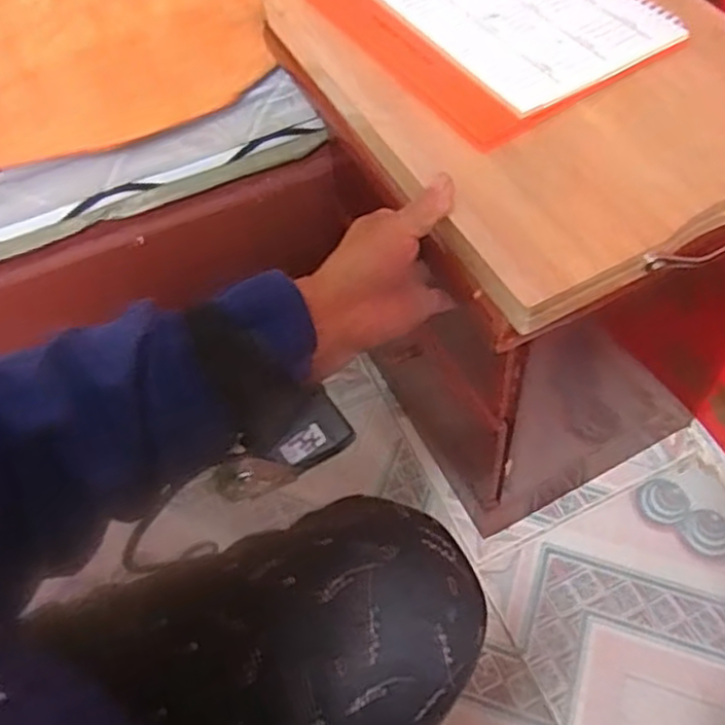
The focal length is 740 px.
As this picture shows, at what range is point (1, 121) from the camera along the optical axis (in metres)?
0.625

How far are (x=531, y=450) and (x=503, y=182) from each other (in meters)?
0.544

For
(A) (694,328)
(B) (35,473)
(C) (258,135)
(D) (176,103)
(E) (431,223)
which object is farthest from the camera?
(A) (694,328)

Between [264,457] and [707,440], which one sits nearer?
[264,457]

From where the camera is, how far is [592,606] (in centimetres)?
84.5

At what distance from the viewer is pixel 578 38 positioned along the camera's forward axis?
1.747 feet

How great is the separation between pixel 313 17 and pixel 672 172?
0.319m

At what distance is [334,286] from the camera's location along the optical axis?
1.427 feet

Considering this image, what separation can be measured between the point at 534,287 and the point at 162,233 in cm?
49.8

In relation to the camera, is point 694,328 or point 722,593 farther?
point 694,328

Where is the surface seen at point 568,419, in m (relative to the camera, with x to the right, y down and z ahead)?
(0.270, 0.073, 0.960)

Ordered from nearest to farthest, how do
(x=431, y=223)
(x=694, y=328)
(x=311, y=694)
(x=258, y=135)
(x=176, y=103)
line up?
(x=311, y=694) → (x=431, y=223) → (x=176, y=103) → (x=258, y=135) → (x=694, y=328)

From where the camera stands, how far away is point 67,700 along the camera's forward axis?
0.926ft

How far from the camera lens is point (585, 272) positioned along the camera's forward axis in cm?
43.0

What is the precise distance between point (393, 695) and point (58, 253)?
56.6cm

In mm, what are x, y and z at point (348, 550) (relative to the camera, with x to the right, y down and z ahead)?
(-8, 105, 421)

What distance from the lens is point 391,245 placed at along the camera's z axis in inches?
17.46

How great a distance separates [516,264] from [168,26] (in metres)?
0.388

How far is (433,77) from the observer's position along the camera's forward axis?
53.4 centimetres

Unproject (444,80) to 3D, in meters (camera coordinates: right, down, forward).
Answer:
(0.061, -0.207, 0.529)

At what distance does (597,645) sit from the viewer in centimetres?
82.3

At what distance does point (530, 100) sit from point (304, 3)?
0.232 metres

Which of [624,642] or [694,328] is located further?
[694,328]
